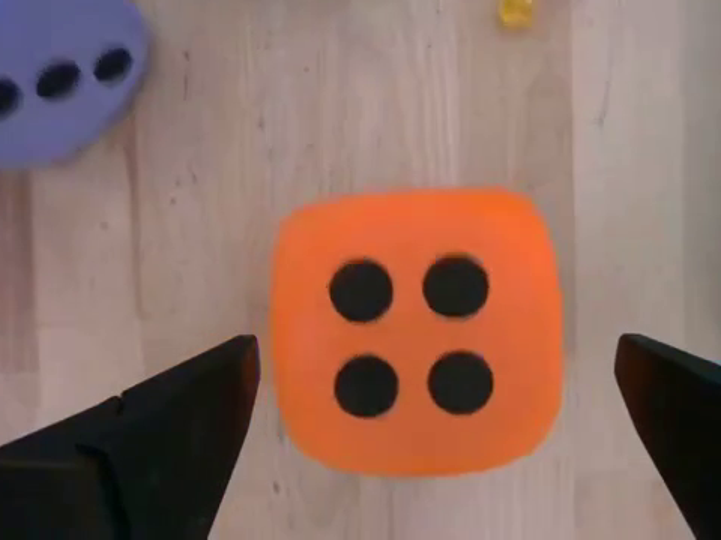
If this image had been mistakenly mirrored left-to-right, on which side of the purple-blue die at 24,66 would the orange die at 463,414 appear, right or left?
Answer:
Left
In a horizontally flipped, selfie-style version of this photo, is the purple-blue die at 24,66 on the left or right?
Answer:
Right
